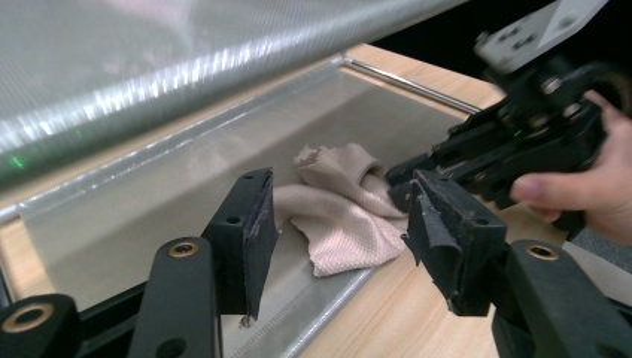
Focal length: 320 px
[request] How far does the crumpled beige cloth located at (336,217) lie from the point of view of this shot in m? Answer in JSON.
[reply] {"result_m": 0.267}
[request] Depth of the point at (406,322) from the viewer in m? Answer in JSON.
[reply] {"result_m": 0.212}
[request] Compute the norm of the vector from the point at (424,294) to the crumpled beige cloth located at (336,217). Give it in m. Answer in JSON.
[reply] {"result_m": 0.088}
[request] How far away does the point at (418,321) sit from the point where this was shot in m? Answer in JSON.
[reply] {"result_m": 0.213}
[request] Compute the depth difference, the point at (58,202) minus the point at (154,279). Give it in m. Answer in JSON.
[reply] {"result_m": 0.228}
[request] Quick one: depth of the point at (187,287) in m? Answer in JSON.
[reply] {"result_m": 0.059}
